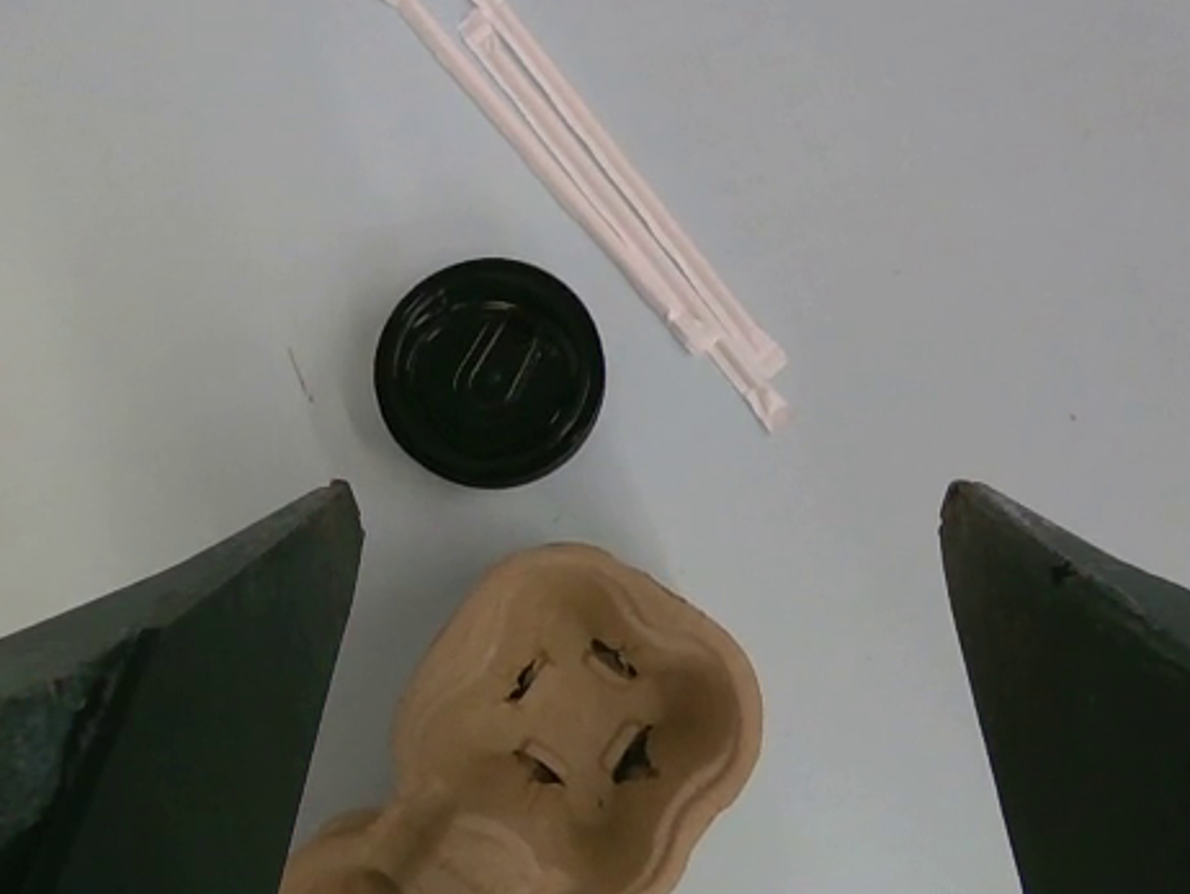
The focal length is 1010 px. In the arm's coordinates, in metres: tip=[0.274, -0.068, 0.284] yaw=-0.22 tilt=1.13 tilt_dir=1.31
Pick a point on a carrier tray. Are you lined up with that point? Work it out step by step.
Carrier tray: at (521, 794)
Where the gripper would land if lowered straight down: (614, 583)
Error right in the picture ≈ -0.029 m
Error up in the picture ≈ -0.066 m
Picture right, in the arm's axes = (cos(yaw), sin(yaw)) = (cos(-0.22), sin(-0.22)) = (0.976, -0.218)
Picture up, in the arm's axes = (-sin(yaw), cos(yaw)) = (0.218, 0.976)
Move = error right · picture right + error up · picture up = -0.029 · (0.976, -0.218) + (-0.066) · (0.218, 0.976) = (-0.043, -0.058) m
New position = tip + move = (0.274, -0.068) + (-0.043, -0.058) = (0.231, -0.126) m
Length of the move = √((-0.043)² + (-0.058)²) = 0.072 m
Lined up (within 0.02 m)? 0.072 ≥ 0.02, so no
